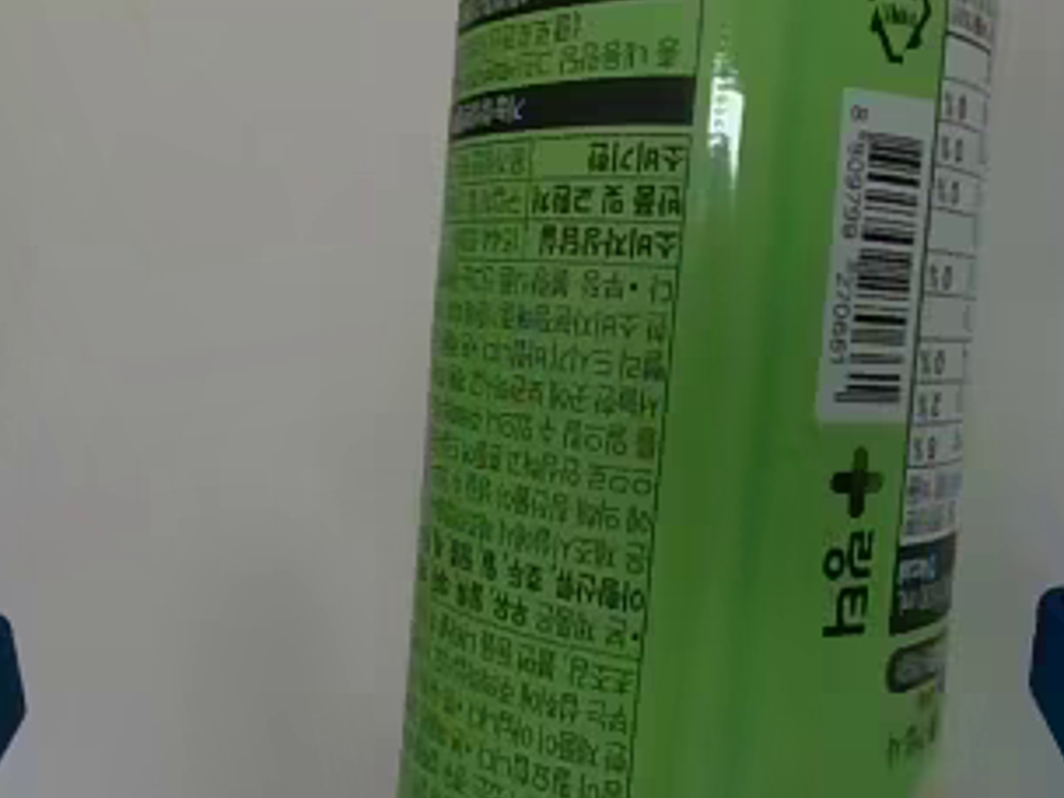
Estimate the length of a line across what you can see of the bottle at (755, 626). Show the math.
True span ≈ 6.0 cm
Endpoints: (414, 600), (948, 642)
Span in the image = √((948 - 414)² + (642 - 600)²) = 536 px
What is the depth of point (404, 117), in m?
0.227
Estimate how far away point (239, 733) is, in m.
0.239
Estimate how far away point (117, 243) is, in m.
0.258
